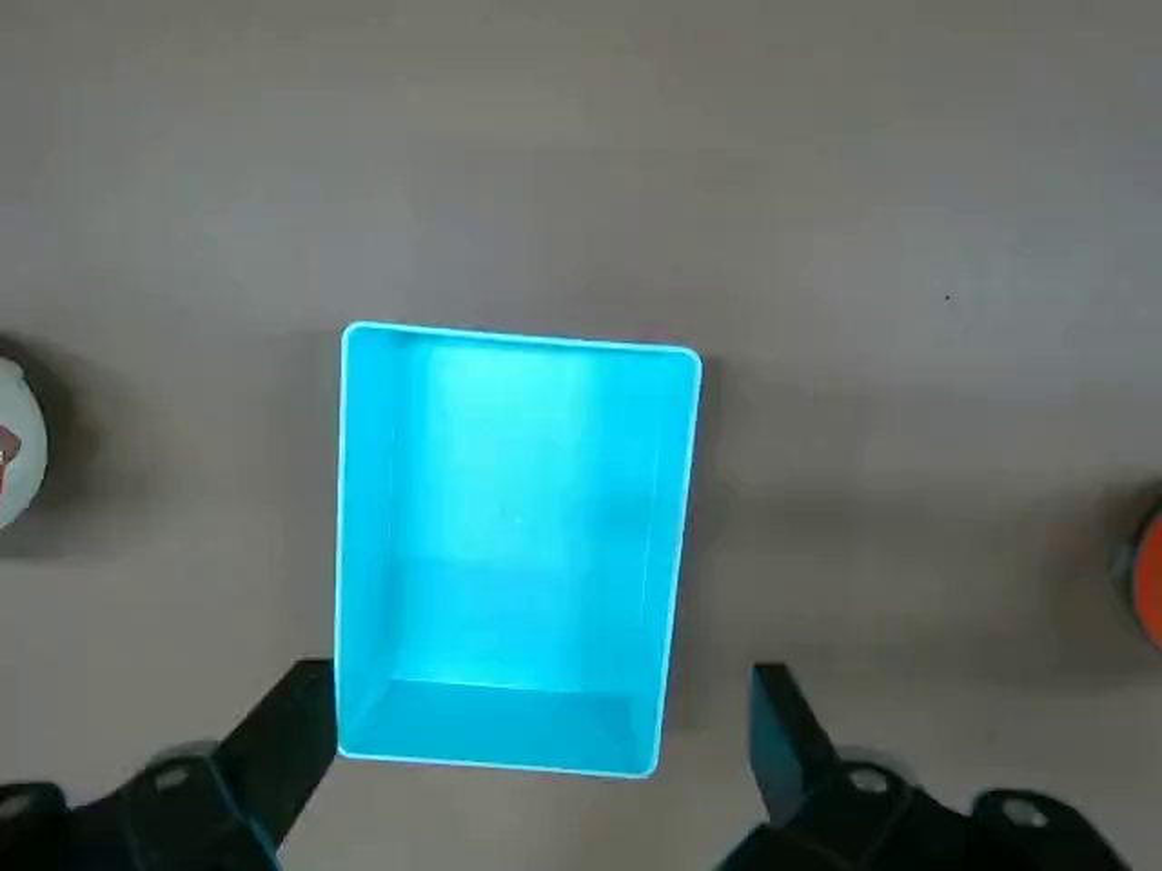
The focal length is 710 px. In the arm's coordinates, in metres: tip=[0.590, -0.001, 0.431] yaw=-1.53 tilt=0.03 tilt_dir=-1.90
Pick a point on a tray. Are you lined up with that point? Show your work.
Tray: at (364, 547)
Spot straight below the gripper: (569, 435)
Error right in the image ≈ -0.156 m
Error up in the image ≈ -0.079 m
Image right, in the arm's axes = (cos(yaw), sin(yaw)) = (cos(-1.53), sin(-1.53)) = (0.041, -0.999)
Image up, in the arm's axes = (-sin(yaw), cos(yaw)) = (0.999, 0.041)
Move = error right × image right + error up × image up = -0.156 × (0.041, -0.999) + (-0.079) × (0.999, 0.041) = (-0.085, 0.153) m
New position = tip + move = (0.590, -0.001) + (-0.085, 0.153) = (0.505, 0.152) m
Distance to move = √((-0.085)² + 0.153²) = 0.175 m
Lined up (within 0.02 m)? 0.175 ≥ 0.02, so no
